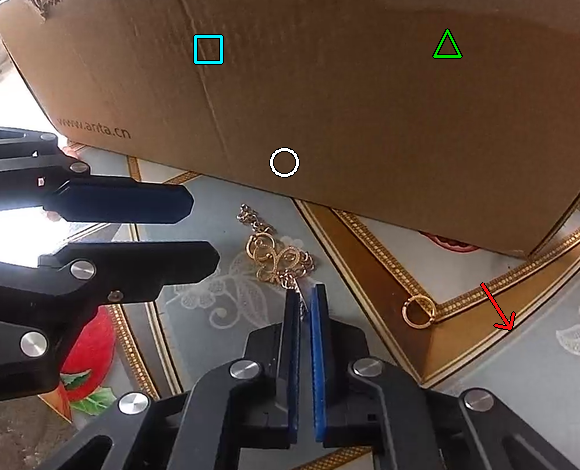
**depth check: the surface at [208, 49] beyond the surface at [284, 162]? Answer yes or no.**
No

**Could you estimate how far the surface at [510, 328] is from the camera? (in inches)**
Approximately 4.6 inches

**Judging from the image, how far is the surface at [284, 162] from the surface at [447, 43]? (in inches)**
Approximately 3.2 inches

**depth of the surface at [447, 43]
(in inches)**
Approximately 2.9 inches

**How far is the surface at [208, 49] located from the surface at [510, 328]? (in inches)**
Approximately 5.9 inches

